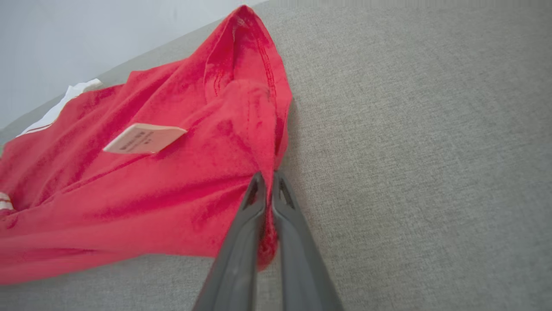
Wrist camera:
The estimated distance from the surface at (348, 293) to the surface at (144, 221) is 13 cm.
The distance between the lens and the surface at (319, 188) is 13 cm.
The distance between the lens and the surface at (83, 120) is 23 cm.
The surface at (477, 230) lies at a distance from the surface at (301, 90) of about 14 cm.
